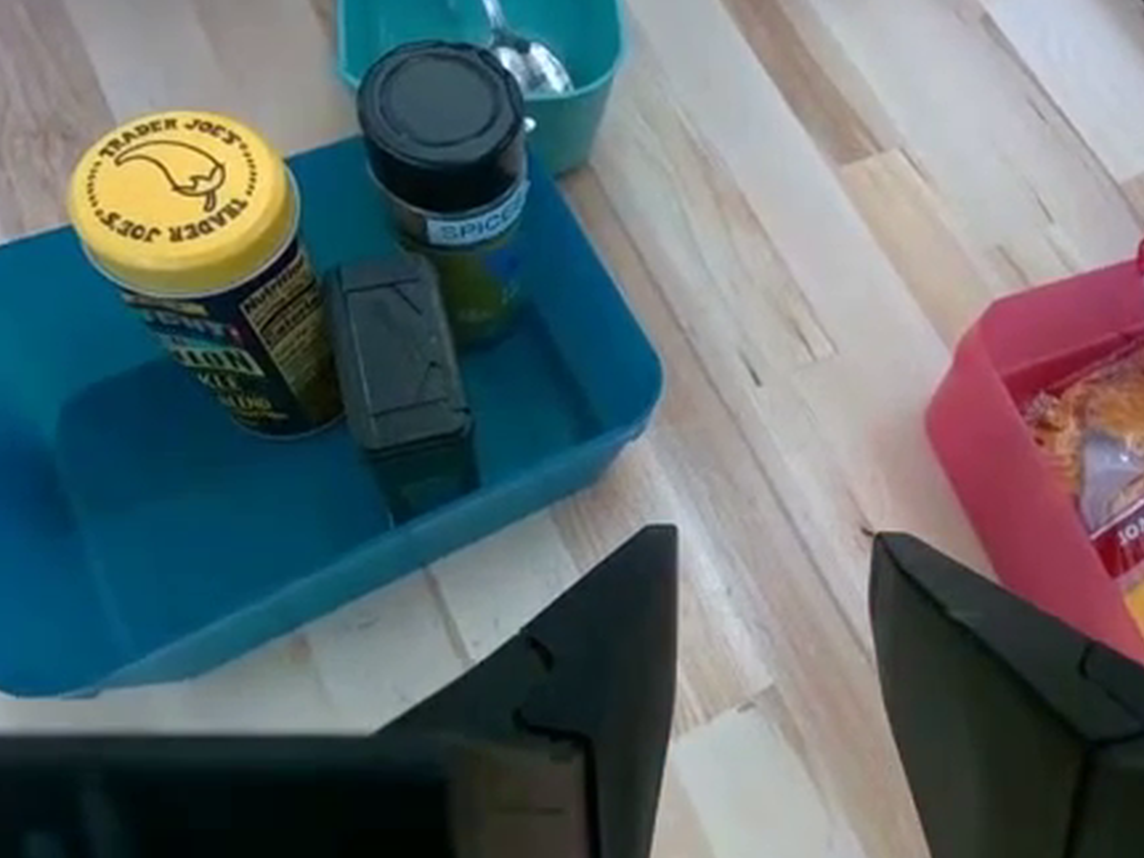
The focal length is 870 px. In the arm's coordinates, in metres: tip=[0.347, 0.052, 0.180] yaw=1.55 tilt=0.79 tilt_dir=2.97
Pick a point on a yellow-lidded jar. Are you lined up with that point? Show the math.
Yellow-lidded jar: at (184, 203)
Where the gripper would land if lowered vertically: (643, 710)
Offset right in the picture: about -0.122 m
Offset up in the picture: about 0.101 m
Picture right, in the arm's axes = (cos(yaw), sin(yaw)) = (cos(1.55), sin(1.55)) = (0.021, 1.000)
Picture up, in the arm's axes = (-sin(yaw), cos(yaw)) = (-1.000, 0.021)
Move = offset right * picture right + offset up * picture up = -0.122 * (0.021, 1.000) + 0.101 * (-1.000, 0.021) = (-0.104, -0.120) m
Goal = tip + move = (0.347, 0.052) + (-0.104, -0.120) = (0.243, -0.068) m
Distance to move = sqrt((-0.104)^2 + (-0.120)^2) = 0.159 m
Lined up (within 0.02 m)? 0.159 >= 0.02, so no
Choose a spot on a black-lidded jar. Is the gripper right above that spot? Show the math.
Black-lidded jar: at (439, 120)
Where the gripper would land if lowered vertically: (643, 710)
Offset right in the picture: about -0.069 m
Offset up in the picture: about 0.139 m
Picture right, in the arm's axes = (cos(yaw), sin(yaw)) = (cos(1.55), sin(1.55)) = (0.021, 1.000)
Picture up, in the arm's axes = (-sin(yaw), cos(yaw)) = (-1.000, 0.021)
Move = offset right * picture right + offset up * picture up = -0.069 * (0.021, 1.000) + 0.139 * (-1.000, 0.021) = (-0.140, -0.066) m
Goal = tip + move = (0.347, 0.052) + (-0.140, -0.066) = (0.207, -0.014) m
Distance to move = sqrt((-0.140)^2 + (-0.066)^2) = 0.155 m
Lined up (within 0.02 m)? 0.155 >= 0.02, so no
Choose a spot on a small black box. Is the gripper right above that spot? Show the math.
Small black box: at (402, 373)
Where the gripper would land if lowered vertically: (643, 710)
Offset right in the picture: about -0.074 m
Offset up in the picture: about 0.074 m
Picture right, in the arm's axes = (cos(yaw), sin(yaw)) = (cos(1.55), sin(1.55)) = (0.021, 1.000)
Picture up, in the arm's axes = (-sin(yaw), cos(yaw)) = (-1.000, 0.021)
Move = offset right * picture right + offset up * picture up = -0.074 * (0.021, 1.000) + 0.074 * (-1.000, 0.021) = (-0.076, -0.072) m
Goal = tip + move = (0.347, 0.052) + (-0.076, -0.072) = (0.271, -0.020) m
Distance to move = sqrt((-0.076)^2 + (-0.072)^2) = 0.105 m
Lined up (within 0.02 m)? 0.105 >= 0.02, so no
